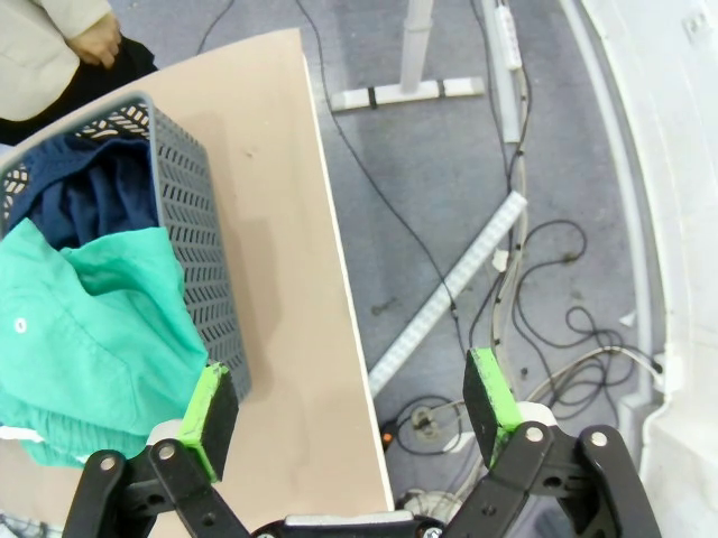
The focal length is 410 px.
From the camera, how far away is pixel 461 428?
4.261ft

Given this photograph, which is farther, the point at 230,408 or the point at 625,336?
the point at 625,336

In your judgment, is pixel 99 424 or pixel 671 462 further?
pixel 671 462

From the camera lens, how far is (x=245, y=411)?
409 millimetres

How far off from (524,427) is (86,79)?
2.795 ft

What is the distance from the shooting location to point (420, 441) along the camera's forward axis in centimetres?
131.1

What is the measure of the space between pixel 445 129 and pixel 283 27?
70.0cm

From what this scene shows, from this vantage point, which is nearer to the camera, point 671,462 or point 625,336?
point 671,462

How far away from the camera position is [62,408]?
206mm

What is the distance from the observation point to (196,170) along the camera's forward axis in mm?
362

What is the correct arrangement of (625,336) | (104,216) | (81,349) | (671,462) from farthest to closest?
(625,336) → (671,462) → (104,216) → (81,349)

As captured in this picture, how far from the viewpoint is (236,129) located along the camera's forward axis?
1.304ft

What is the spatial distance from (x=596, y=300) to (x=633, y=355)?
259 mm

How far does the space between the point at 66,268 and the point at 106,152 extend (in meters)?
0.109

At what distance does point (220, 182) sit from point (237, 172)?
0.069 feet

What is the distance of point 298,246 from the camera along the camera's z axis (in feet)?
1.303

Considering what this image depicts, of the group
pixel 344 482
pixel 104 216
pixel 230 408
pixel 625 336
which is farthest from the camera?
pixel 625 336

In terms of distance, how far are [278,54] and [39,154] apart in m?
0.265

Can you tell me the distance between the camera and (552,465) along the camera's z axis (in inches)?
3.35

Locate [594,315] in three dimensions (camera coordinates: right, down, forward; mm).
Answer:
(795, 125, 1236)

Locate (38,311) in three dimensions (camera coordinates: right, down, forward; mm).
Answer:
(-204, 20, 202)

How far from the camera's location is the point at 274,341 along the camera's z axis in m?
0.403

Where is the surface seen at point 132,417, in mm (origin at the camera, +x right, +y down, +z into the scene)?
(-149, 91, 229)
